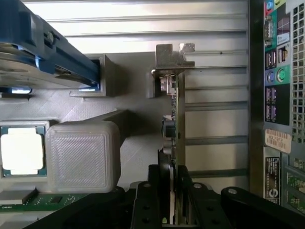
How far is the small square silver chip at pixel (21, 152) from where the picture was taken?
It's about 201 mm away.

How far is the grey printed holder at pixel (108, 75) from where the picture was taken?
It's about 187 mm away.

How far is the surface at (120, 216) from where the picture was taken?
It's about 98 mm away.

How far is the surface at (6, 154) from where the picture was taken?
It's about 200 mm away.

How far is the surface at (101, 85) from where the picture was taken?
It's about 178 mm away.

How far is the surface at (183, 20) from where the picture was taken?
It's about 222 mm away.

